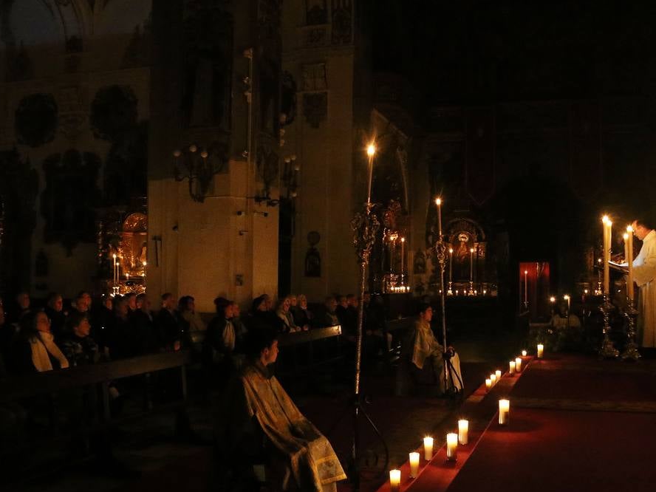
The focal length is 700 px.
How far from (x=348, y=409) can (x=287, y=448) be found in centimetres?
350

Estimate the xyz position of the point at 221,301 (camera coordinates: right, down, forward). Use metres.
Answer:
(-1.31, 0.69, 8.86)

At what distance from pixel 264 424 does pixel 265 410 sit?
0.09 m

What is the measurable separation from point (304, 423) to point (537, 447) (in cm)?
150

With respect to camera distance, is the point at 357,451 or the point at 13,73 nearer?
the point at 357,451

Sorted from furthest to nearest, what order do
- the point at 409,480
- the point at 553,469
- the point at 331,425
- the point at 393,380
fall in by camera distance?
the point at 393,380 > the point at 331,425 > the point at 409,480 > the point at 553,469

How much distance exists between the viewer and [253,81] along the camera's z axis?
11.6 meters

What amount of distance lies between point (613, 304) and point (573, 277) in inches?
451

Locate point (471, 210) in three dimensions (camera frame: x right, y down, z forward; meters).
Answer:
(4.50, -1.10, 21.82)

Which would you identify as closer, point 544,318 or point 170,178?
point 170,178

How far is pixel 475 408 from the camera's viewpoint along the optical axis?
7791mm

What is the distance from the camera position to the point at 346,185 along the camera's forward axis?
1620cm

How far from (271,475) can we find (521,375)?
12.4 ft

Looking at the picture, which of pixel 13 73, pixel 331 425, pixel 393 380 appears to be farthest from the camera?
pixel 13 73

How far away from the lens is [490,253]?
847 inches

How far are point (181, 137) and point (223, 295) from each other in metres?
2.72

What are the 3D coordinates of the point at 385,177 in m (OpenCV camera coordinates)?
(1.62, -1.93, 19.88)

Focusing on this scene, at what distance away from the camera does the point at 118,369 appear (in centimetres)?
609

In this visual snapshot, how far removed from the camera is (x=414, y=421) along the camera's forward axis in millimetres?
7764

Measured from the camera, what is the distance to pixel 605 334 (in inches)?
330

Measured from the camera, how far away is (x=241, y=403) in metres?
4.35

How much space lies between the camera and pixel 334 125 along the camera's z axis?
1640cm

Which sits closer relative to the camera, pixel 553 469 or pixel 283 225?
pixel 553 469
